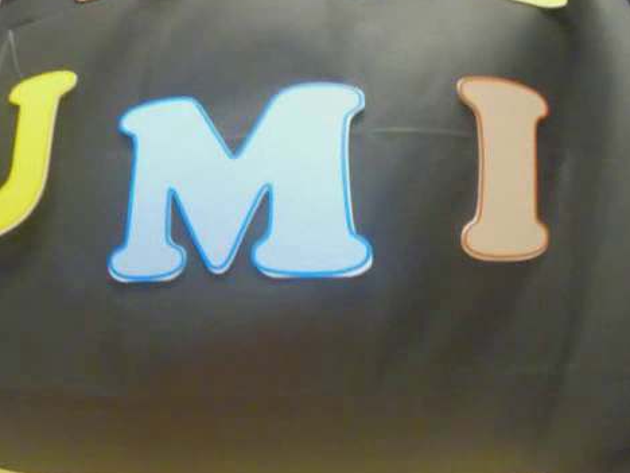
pixel (133, 77) z-depth: 62.5 cm
more distant of pixel (341, 456) / pixel (217, 14): pixel (217, 14)
measured depth of pixel (587, 190): 60.8 cm
pixel (247, 316) range from camera: 57.1 cm
